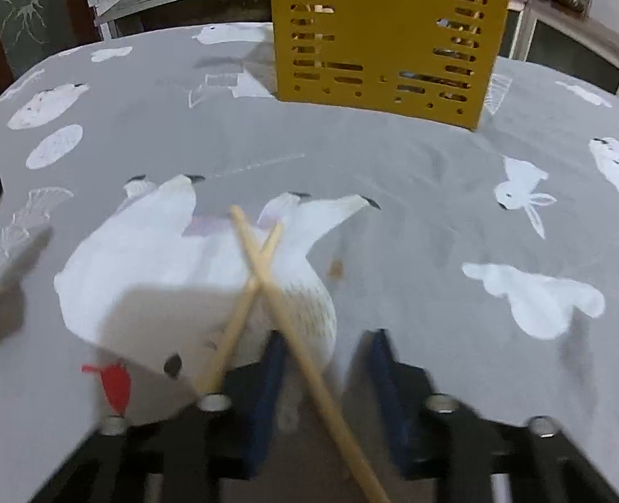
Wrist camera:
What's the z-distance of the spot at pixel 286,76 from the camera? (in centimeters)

Depth: 22.7 centimetres.

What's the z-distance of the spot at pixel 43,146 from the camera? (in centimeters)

Depth: 22.9 centimetres.

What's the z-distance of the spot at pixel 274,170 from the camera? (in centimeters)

Depth: 18.9 centimetres.

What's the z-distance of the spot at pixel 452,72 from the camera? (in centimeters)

Depth: 19.3 centimetres.

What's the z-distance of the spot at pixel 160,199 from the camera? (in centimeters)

Depth: 18.1 centimetres.

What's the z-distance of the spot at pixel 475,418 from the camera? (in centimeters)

Depth: 6.8 centimetres.

